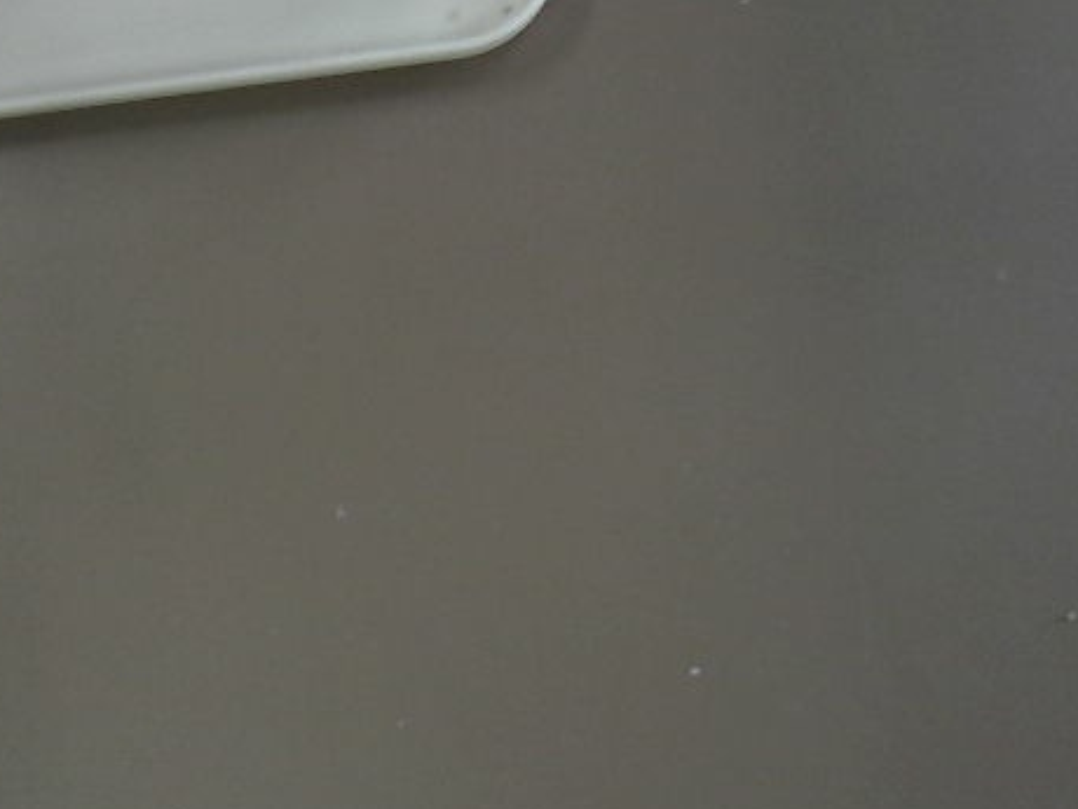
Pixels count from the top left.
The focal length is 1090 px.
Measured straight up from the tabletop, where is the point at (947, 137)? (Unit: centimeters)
0.0
